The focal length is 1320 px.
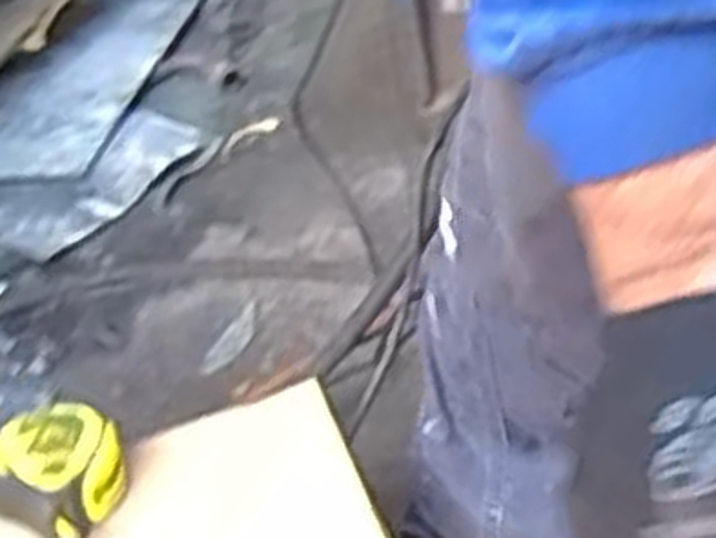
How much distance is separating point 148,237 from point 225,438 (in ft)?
2.060

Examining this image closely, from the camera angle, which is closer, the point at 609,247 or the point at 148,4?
the point at 609,247

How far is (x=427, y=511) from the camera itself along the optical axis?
2.693 feet

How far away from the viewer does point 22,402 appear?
46.23 inches

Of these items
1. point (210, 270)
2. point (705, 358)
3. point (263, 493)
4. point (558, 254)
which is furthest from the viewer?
point (210, 270)

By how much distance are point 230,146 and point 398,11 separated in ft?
1.114

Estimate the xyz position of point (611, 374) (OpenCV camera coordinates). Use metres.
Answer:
(0.068, 0.028, 0.351)

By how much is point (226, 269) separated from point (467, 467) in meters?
0.559

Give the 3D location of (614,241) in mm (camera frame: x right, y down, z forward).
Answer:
(71, -8, 362)

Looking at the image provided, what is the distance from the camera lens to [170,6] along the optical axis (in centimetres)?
165.8

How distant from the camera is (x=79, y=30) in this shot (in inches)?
63.20

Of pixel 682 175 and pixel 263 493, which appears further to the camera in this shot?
pixel 263 493

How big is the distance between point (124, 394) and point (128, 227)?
0.818 ft

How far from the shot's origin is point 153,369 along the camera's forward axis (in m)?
1.173

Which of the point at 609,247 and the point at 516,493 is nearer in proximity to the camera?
the point at 609,247

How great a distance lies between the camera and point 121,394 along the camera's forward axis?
45.32 inches

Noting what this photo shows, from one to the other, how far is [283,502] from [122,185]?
77.2 cm

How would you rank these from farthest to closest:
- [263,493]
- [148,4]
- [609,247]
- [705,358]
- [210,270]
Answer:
[148,4]
[210,270]
[263,493]
[609,247]
[705,358]

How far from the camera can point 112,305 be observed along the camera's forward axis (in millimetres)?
1253

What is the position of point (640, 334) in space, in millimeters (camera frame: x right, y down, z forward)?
(76, 18, 350)

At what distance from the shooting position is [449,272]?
2.208 feet

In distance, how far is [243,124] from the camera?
4.799 ft

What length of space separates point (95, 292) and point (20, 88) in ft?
1.261
